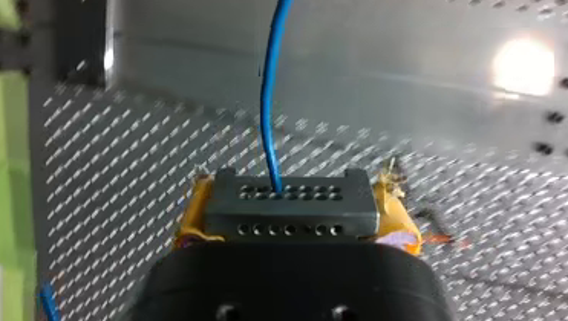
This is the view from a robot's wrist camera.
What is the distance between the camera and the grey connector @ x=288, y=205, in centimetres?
11.0 centimetres
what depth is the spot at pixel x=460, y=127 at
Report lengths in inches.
16.7 inches
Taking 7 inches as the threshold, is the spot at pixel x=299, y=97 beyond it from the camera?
Yes
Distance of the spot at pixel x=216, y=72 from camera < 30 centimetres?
No
